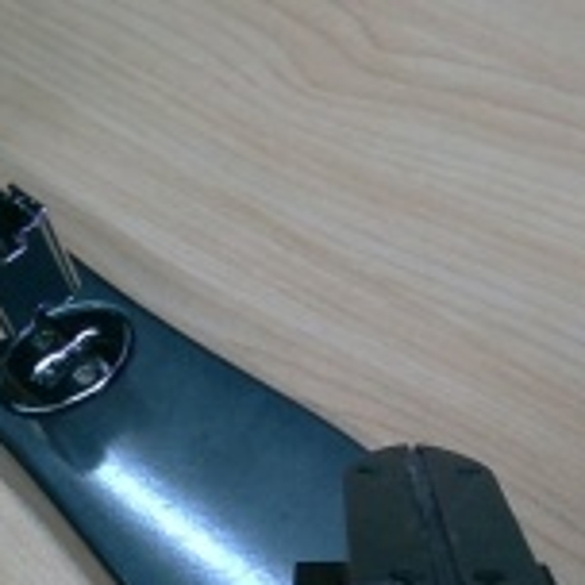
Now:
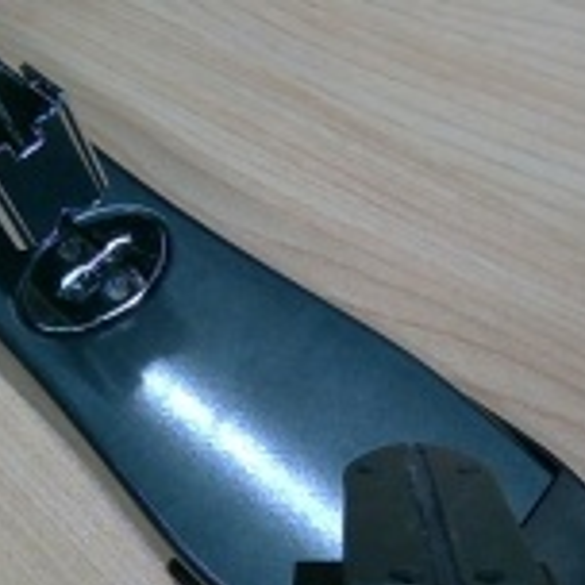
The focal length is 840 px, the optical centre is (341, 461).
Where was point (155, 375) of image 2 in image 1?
[117, 449]
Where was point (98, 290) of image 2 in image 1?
[67, 375]
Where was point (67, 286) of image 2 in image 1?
[40, 372]
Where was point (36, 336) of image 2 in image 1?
[11, 415]
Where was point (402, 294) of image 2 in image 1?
[338, 387]
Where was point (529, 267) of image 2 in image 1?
[447, 366]
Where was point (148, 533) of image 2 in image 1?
out of view
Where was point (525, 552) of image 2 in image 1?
on the gripper
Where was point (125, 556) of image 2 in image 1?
out of view
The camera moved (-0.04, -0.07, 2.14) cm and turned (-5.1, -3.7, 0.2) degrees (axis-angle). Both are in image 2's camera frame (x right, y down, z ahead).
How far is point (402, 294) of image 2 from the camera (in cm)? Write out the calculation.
Match in image 1: (338, 387)
Lens distortion: small
Without the rotation = (338, 387) rotated by (5.1, 3.7, -0.2) degrees = (392, 311)
Shift in y = 311 - 294 = 17 px
Pixels from centre = 311 - 461 = -150 px
Depth = (focal length × move down - pixels from centre × move ahead) / shift = (840 × (-0.07) - (-150) × 2.14) / 17 = (-58.8 - (-321)) / 17 = 262.2 / 17 = 15.4 cm
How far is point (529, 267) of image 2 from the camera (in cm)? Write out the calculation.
Match in image 1: (447, 366)
Lens distortion: small
Without the rotation = (447, 366) rotated by (5.1, 3.7, -0.2) degrees = (504, 287)
Shift in x = 504 - 529 = -25 px
Pixels from centre = 504 - 341 = 163 px
Depth = (focal length × move right - pixels from centre × move ahead) / shift = (840 × (-0.04) - 163 × 2.14) / (-25) = (-33.6 - 348.82) / (-25) = -382.42 / (-25) = 15.3 cm
